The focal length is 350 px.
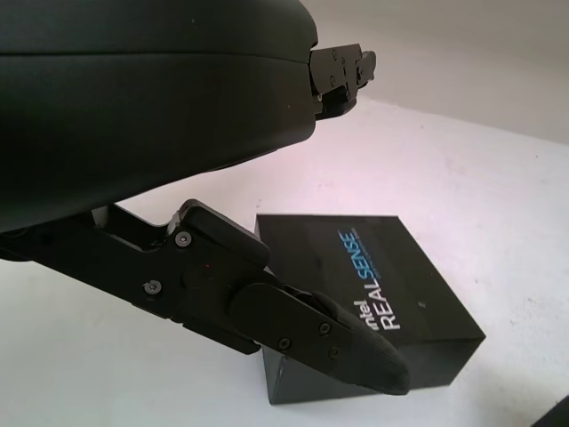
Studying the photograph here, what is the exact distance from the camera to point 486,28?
1.300ft

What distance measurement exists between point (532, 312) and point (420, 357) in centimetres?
12.7

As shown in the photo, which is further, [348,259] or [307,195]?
[307,195]

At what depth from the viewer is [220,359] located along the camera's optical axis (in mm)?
169

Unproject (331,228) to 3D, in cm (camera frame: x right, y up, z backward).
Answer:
(2.7, -1.0, -19.7)

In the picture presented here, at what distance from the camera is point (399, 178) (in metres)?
0.350

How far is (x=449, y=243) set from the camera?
0.274 metres

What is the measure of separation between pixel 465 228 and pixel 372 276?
166mm

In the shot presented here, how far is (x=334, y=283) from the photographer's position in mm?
163

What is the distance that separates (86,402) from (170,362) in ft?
0.119

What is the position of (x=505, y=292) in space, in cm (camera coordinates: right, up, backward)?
(15.2, -5.6, -23.7)

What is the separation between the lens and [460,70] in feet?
1.432

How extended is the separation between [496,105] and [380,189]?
0.879 feet

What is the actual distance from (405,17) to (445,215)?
0.248m

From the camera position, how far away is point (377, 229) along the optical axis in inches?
8.01

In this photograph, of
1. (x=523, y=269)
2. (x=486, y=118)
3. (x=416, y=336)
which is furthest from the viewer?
(x=486, y=118)

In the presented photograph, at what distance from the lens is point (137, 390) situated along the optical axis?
0.505ft

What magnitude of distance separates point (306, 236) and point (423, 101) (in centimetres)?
38.4

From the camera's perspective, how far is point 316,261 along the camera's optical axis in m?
0.173

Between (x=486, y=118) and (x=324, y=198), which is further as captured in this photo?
(x=486, y=118)

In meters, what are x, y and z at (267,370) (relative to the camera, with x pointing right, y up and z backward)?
(-0.008, -0.074, -0.162)

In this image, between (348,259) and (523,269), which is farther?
(523,269)

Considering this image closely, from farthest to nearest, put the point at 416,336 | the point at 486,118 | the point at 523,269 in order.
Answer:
the point at 486,118
the point at 523,269
the point at 416,336
